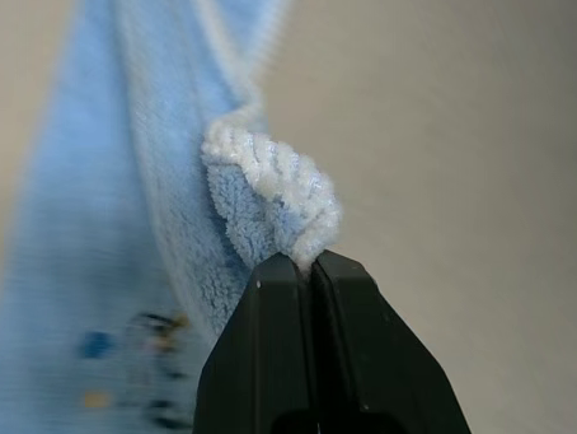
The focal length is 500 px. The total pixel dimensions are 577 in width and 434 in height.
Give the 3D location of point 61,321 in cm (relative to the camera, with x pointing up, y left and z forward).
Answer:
(-3.5, 7.6, 16.2)

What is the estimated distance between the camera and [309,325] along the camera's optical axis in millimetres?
73

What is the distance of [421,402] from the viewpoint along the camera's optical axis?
63 millimetres

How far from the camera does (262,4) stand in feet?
0.773

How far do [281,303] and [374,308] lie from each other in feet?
0.044

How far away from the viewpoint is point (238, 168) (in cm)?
11.7

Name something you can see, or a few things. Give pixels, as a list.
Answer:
- small dark logo (146, 358)

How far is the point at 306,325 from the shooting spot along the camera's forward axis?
7.3cm

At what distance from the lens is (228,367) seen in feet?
0.216

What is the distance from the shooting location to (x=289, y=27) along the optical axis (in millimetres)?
236

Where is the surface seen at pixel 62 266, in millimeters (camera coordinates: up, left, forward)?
(-17, 79, 169)

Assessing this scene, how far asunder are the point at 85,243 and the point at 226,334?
11.7cm

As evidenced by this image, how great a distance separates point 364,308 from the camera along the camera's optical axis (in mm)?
73

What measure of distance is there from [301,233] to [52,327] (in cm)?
11.2
